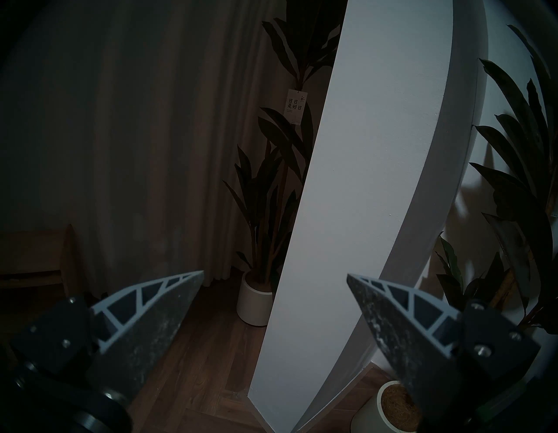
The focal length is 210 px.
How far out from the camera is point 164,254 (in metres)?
0.993

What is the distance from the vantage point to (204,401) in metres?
0.638

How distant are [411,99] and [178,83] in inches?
32.73

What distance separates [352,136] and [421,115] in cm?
11.2

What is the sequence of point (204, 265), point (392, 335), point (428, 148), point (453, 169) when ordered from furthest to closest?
point (204, 265) → point (453, 169) → point (428, 148) → point (392, 335)

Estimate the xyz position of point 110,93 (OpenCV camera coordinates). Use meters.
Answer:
(-0.575, -0.424, 0.625)

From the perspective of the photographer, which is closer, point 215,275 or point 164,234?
point 164,234

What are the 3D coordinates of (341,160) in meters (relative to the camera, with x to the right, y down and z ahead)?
(0.118, -0.098, 0.375)

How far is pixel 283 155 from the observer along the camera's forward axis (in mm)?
825

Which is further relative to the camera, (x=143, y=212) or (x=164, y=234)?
(x=164, y=234)

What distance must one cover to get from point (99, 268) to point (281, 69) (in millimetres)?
1315

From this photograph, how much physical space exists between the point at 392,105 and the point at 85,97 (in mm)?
955

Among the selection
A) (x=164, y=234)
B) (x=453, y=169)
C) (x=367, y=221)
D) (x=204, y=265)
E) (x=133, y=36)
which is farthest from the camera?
(x=204, y=265)

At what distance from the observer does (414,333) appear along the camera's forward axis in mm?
61

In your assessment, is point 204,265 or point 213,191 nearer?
point 213,191

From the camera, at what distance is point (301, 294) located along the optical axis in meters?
0.467

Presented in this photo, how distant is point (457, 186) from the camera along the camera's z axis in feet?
2.106

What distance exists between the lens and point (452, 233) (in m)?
0.704

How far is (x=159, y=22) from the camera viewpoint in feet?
2.034

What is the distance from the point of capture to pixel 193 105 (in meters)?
0.832

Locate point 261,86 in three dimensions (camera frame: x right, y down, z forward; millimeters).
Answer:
(-69, -631, 1000)

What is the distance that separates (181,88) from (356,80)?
2.383ft

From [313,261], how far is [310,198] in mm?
130
